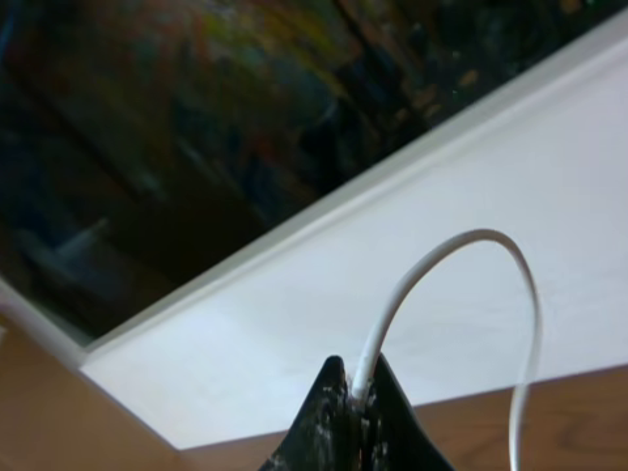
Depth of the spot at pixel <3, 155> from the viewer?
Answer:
1208 mm.
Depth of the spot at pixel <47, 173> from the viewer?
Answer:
1251 mm.
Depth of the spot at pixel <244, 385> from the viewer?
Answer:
878 mm.
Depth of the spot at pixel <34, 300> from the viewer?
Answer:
1141 mm.
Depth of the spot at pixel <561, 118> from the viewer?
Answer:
398 mm.
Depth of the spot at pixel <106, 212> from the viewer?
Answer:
1297 mm.
